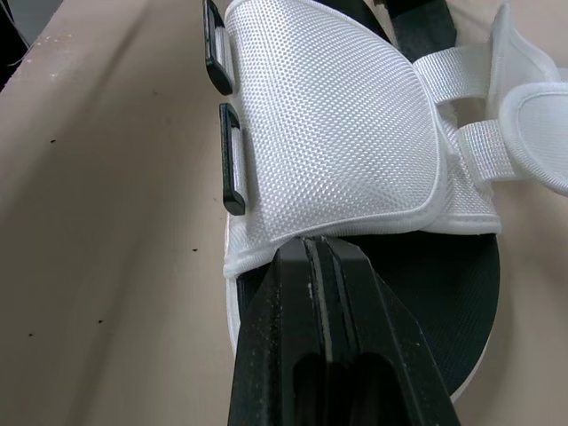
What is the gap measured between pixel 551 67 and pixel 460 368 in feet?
0.404

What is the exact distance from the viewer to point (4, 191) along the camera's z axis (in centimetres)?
17.6

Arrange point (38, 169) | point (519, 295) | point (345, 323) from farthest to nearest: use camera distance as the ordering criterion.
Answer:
point (38, 169)
point (519, 295)
point (345, 323)

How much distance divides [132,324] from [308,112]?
0.343 ft

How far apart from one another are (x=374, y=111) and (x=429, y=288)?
0.201 ft

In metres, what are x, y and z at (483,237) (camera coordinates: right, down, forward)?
(0.075, 0.009, 0.131)

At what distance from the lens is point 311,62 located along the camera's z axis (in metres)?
0.116

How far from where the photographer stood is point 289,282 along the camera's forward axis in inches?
2.64

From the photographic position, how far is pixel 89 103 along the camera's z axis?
0.214 m

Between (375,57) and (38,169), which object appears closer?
(375,57)

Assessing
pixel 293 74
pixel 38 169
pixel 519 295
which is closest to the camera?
pixel 293 74

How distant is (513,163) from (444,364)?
0.072 meters

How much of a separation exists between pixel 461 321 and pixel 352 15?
157 millimetres

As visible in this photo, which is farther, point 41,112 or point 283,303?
point 41,112

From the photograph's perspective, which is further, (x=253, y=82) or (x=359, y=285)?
(x=253, y=82)

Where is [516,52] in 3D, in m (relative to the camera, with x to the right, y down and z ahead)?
(0.092, -0.064, 0.136)

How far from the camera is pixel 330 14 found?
0.431ft

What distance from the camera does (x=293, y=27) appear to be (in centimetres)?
12.1

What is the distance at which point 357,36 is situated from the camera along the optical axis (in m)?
0.131

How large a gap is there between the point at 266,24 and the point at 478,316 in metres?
0.123

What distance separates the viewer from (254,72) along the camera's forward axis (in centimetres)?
11.7

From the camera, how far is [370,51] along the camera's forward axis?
0.130 meters

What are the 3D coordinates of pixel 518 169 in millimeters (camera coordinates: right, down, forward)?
(81, -16, 119)
